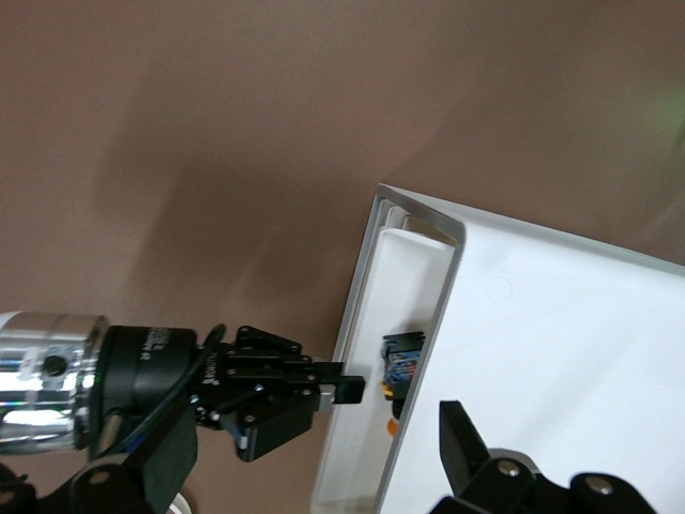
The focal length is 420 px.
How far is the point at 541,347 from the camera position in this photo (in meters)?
0.257

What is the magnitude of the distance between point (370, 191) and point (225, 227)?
0.592 ft

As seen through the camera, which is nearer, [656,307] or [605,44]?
[656,307]

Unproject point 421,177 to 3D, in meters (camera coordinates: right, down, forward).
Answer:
(0.093, -0.099, 0.505)

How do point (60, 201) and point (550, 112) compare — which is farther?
point (550, 112)

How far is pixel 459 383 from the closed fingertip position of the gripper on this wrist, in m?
0.125

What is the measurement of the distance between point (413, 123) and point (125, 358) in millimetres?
388

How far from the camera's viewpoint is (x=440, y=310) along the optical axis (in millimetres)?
246

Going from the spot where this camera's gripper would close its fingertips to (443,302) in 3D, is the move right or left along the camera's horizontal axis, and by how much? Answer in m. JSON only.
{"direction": "right", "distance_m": 0.069}

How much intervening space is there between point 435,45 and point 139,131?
0.344 metres

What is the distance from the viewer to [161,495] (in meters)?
0.120

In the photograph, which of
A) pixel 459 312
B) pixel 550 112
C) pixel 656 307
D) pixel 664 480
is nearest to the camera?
pixel 459 312

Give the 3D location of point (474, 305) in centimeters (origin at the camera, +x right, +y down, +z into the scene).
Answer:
(7.6, 2.8, 24.3)

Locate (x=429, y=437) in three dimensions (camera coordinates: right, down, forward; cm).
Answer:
(5.4, 11.4, 26.4)

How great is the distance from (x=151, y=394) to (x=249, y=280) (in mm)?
282

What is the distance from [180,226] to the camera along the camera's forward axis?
49.0 centimetres

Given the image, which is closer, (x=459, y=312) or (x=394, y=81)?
(x=459, y=312)

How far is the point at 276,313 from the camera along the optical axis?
534mm

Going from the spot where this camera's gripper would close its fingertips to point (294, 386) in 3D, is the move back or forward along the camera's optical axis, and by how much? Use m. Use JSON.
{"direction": "forward", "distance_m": 0.115}

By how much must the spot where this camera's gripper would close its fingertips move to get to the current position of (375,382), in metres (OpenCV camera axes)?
(0.035, 0.041, 0.174)

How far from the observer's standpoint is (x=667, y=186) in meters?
0.546

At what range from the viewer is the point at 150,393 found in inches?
9.48

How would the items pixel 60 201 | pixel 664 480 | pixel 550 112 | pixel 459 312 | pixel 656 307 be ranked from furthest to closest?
pixel 550 112 → pixel 60 201 → pixel 664 480 → pixel 656 307 → pixel 459 312

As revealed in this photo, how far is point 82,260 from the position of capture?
48.8 cm

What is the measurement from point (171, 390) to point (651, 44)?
0.626 m

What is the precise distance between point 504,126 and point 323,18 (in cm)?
24.4

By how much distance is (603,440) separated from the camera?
28.8 cm
